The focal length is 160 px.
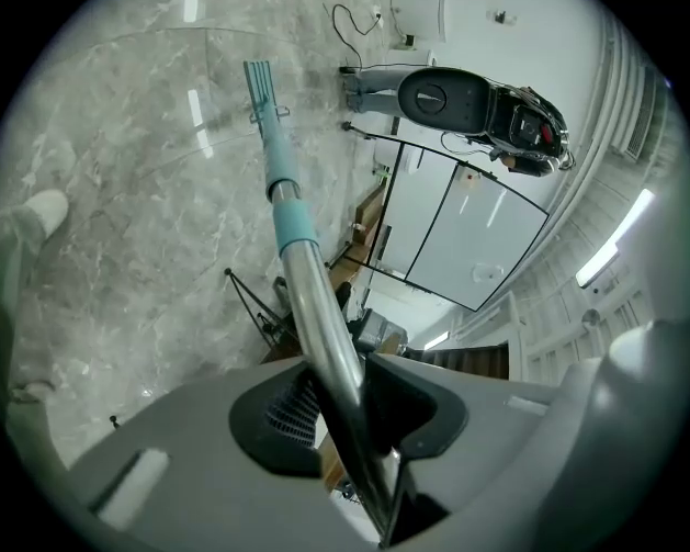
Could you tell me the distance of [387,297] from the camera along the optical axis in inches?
177.33

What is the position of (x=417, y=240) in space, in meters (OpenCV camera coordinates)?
(1.363, -0.664, 2.937)

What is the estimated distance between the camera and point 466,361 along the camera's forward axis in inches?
87.63

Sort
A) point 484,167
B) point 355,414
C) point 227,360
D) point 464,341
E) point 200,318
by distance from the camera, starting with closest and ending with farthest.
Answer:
1. point 355,414
2. point 200,318
3. point 227,360
4. point 484,167
5. point 464,341

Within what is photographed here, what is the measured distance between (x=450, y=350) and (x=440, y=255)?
88.30 inches

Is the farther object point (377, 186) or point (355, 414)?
point (377, 186)

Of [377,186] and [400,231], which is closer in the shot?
[377,186]

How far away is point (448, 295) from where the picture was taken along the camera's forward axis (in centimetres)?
164.6

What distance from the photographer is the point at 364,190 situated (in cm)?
198.2

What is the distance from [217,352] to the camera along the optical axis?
75.5cm

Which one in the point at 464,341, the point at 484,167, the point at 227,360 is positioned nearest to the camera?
the point at 227,360

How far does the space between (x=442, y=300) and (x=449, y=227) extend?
9.877ft

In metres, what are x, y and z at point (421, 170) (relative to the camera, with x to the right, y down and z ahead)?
(1.173, -1.618, 2.153)

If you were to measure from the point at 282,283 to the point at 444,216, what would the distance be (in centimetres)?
139.3

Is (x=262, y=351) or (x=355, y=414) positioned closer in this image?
(x=355, y=414)

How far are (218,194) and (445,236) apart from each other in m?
1.607

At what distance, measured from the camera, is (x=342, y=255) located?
200.2cm

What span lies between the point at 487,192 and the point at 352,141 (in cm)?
116.5

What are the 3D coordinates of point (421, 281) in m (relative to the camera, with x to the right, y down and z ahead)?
(0.833, 0.059, 1.699)

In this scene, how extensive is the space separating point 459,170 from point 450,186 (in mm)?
138

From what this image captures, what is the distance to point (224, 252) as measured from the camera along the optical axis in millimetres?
621

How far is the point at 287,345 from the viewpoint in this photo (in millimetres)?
1384

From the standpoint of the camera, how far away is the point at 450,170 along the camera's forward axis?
1961 mm
